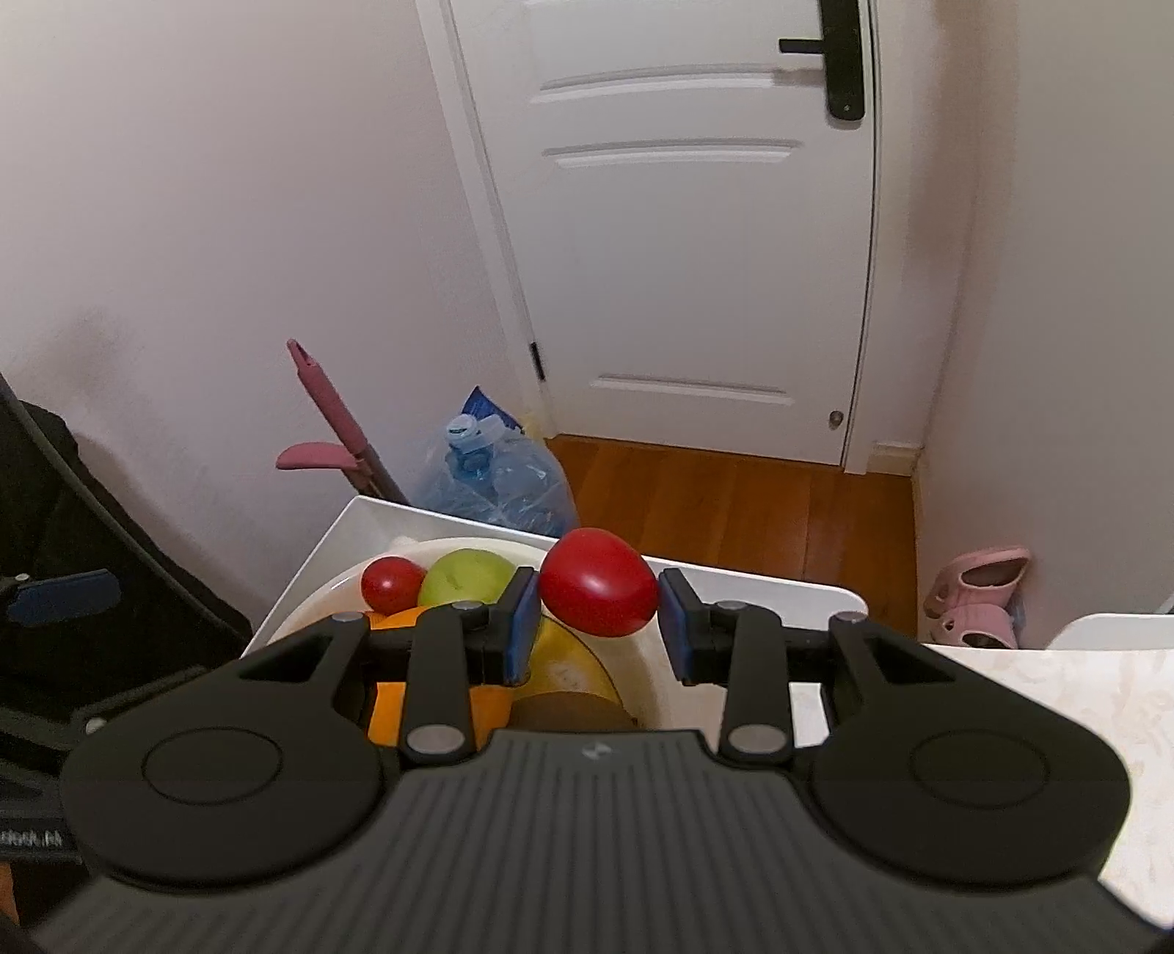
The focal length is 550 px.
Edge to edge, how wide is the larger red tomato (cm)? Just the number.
3.1
